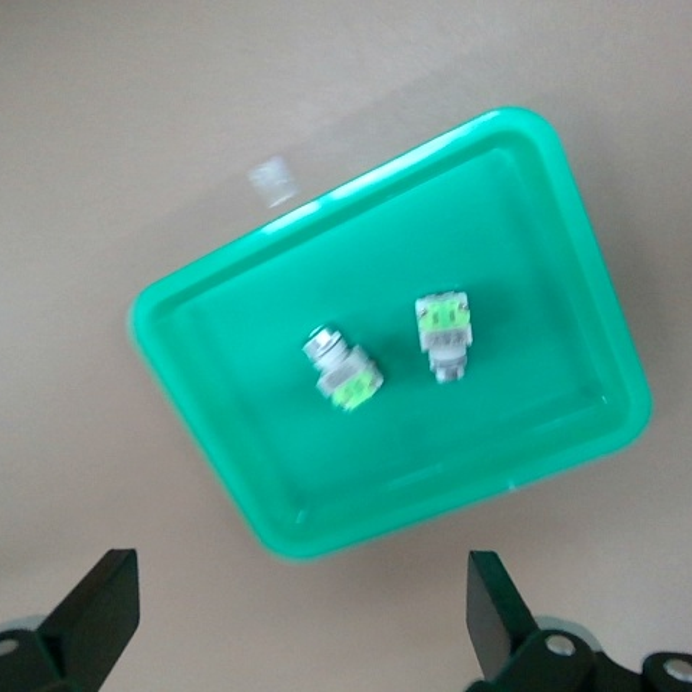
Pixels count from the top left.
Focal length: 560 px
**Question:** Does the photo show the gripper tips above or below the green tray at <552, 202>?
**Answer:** Below

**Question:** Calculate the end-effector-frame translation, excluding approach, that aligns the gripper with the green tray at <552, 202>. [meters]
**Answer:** right 0.150; up 0.143

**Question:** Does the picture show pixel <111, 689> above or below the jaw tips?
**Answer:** Below

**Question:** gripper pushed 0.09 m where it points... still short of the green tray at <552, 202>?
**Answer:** Yes

